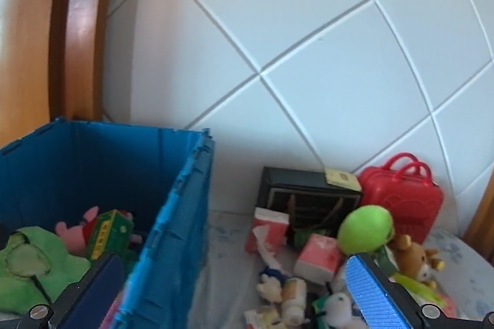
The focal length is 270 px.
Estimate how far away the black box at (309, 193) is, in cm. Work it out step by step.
Physical size ≈ 16.5 cm
Edges: (305, 229), (313, 171)
Apparent size = √((313 − 305)² + (229 − 171)²) = 59 px
Distance from the camera = focal length × physical size ÷ apparent size = 270 × 16.5 ÷ 59 = 75.5 cm
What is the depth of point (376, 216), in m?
0.508
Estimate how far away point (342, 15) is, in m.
0.608
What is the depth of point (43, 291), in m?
0.261
